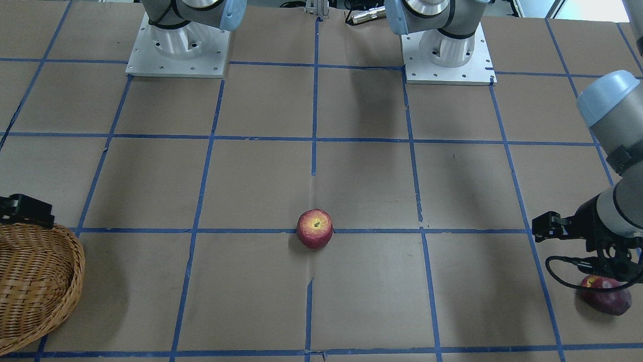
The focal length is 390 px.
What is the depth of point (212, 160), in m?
0.932
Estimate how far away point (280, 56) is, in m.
1.100
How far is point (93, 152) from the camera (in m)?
0.920
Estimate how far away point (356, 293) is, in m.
0.793
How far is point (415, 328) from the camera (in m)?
0.766
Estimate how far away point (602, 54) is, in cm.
116.8
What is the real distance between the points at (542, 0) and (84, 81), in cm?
260.0
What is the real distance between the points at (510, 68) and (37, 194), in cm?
121.7
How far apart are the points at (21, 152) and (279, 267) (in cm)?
66.6
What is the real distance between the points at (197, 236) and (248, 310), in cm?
19.4
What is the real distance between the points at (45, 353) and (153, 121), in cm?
52.8
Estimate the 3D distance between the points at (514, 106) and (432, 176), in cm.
32.1
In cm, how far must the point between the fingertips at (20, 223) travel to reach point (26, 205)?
11.0
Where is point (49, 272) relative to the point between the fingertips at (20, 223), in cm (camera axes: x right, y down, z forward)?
-7.6, 11.6, 16.2
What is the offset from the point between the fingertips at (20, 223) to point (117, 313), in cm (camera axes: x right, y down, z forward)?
6.5, 19.0, 14.6
